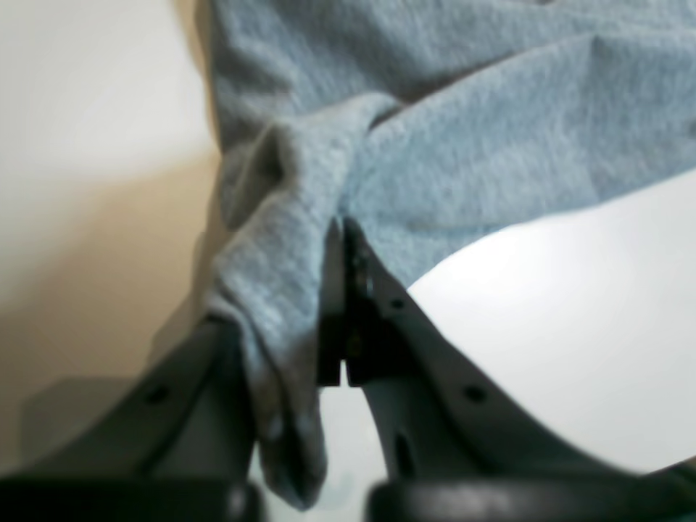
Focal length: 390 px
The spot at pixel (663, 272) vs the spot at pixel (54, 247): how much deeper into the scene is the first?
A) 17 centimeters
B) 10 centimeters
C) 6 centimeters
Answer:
C
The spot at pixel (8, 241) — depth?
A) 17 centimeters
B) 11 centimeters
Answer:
A
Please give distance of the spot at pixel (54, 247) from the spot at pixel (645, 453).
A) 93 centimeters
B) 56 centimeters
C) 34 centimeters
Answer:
C
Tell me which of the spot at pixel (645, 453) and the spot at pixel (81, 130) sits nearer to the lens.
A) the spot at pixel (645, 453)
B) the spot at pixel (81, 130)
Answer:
B
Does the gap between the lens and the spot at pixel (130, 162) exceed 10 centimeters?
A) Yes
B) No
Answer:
A
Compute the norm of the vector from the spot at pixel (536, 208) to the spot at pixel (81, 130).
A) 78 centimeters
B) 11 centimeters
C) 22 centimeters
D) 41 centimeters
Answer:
C
